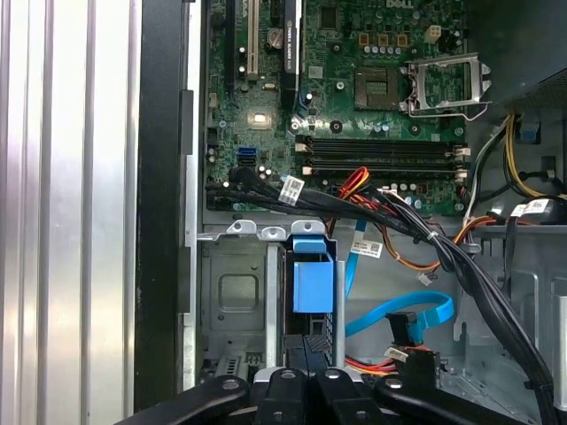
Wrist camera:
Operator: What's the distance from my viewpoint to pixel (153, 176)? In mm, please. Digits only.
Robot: 164
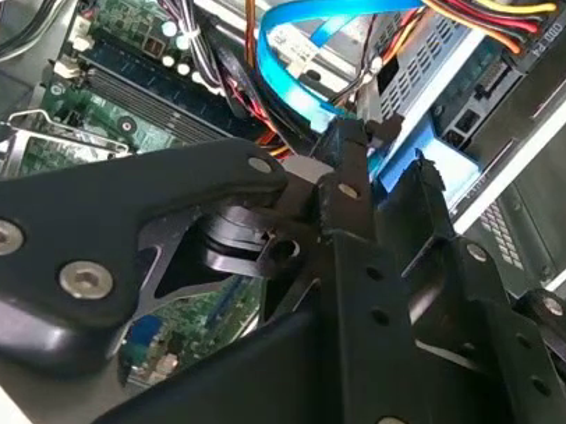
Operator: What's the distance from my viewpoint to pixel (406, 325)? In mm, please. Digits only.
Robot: 81
